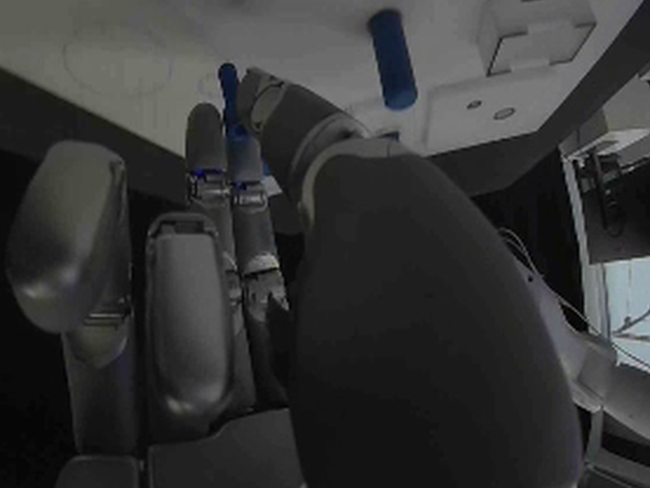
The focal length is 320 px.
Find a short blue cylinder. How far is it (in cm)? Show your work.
Location: (397, 76)
Edges: (382, 10), (403, 108)
Span in pixels = √((403 - 382)² + (108 - 10)²) = 100 px
Actual span ≈ 3.9 cm
Depth = focal length · actual span / span in pixels = 320 · 3.9 / 100 = 12.5 cm
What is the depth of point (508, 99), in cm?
23.7
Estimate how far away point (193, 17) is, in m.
0.117
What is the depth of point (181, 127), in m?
0.224
